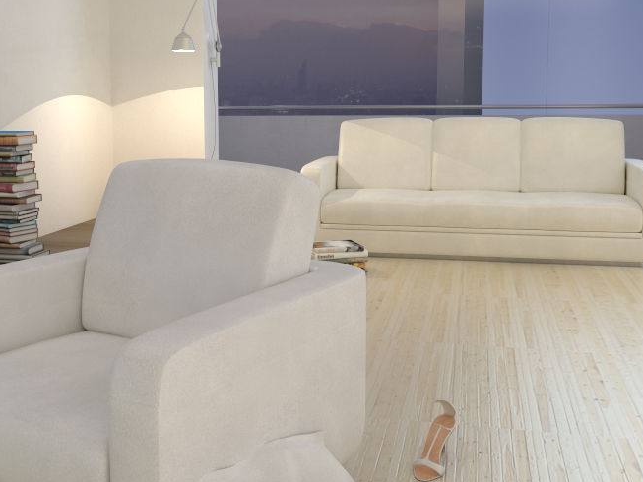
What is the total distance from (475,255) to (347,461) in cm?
327

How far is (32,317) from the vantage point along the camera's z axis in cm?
230

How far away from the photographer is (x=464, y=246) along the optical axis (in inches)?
214

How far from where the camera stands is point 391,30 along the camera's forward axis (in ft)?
47.1

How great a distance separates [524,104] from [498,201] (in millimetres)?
3190

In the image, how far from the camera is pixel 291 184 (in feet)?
7.19

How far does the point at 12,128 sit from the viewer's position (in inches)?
193

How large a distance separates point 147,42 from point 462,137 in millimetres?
2325

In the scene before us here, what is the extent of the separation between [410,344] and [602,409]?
35.5 inches

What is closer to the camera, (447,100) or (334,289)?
(334,289)

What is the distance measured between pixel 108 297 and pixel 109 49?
4255 millimetres

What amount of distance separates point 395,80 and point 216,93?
8489 mm

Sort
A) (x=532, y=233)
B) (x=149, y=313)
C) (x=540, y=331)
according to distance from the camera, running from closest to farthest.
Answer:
(x=149, y=313)
(x=540, y=331)
(x=532, y=233)

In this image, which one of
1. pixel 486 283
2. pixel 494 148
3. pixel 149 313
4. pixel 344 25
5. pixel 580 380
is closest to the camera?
pixel 149 313

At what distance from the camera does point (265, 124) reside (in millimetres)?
9883

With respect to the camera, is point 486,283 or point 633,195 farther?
point 633,195

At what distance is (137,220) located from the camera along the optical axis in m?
2.35

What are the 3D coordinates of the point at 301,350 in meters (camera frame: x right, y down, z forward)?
(-0.05, 0.25, 2.01)

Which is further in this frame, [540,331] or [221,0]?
[221,0]

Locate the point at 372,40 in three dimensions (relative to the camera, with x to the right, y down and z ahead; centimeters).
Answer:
(83, -327, 1422)

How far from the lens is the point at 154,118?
625cm

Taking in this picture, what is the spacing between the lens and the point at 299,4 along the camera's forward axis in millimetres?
13461

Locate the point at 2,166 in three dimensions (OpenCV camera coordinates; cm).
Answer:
(-156, -36, 415)
